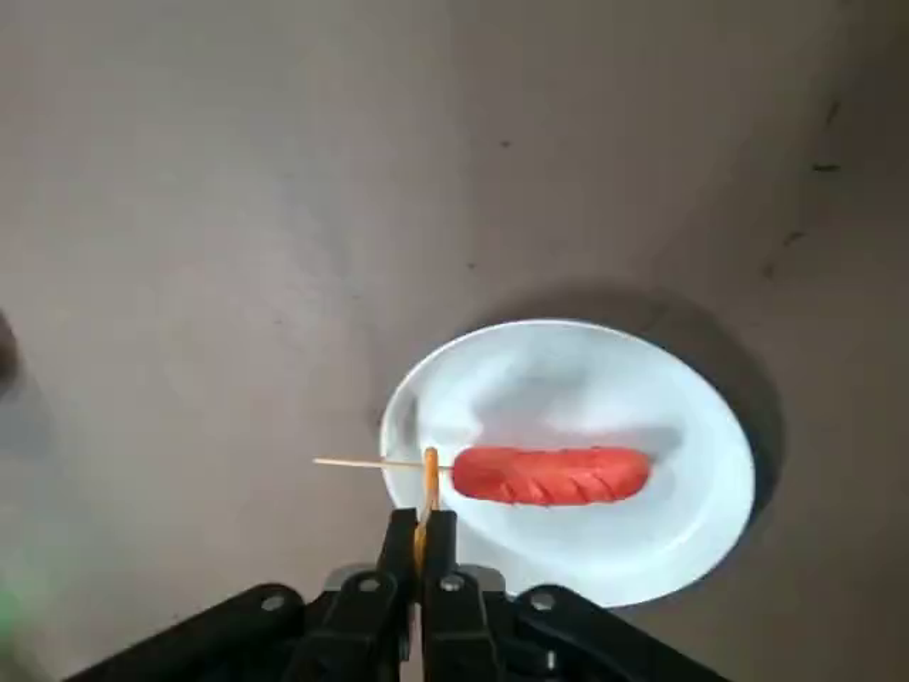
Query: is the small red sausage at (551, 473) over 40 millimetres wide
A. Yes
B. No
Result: B.
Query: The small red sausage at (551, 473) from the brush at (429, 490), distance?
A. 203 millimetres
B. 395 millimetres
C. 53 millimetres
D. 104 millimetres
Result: D.
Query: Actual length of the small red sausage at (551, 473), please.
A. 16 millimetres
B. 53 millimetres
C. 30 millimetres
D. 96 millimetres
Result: D.
